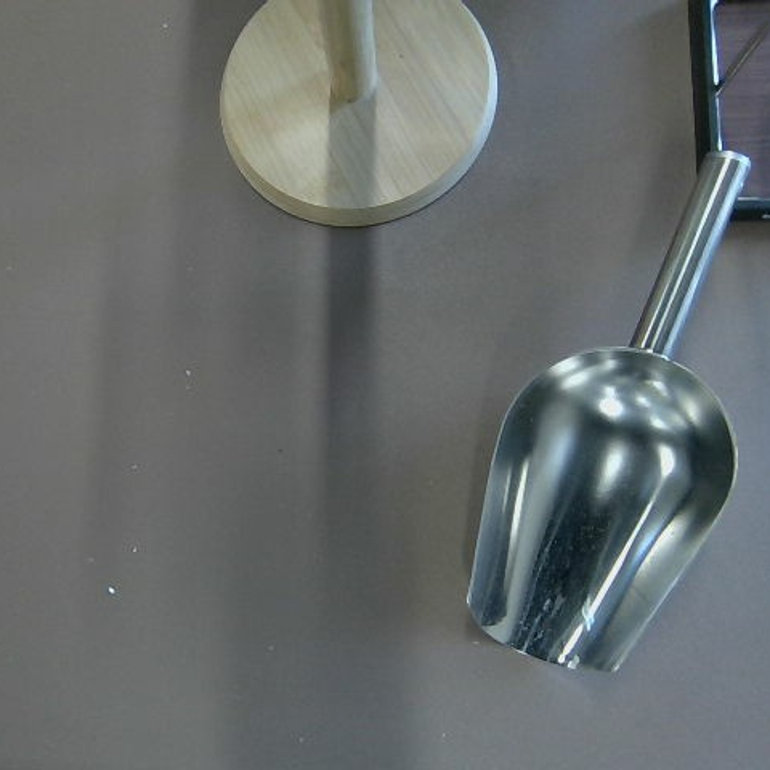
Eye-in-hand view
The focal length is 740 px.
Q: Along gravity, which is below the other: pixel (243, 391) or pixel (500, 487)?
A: pixel (243, 391)
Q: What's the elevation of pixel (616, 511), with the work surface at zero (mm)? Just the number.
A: 23
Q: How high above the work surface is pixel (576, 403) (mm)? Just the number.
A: 33
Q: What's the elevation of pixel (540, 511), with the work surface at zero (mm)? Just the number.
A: 24
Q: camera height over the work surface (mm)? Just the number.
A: 379
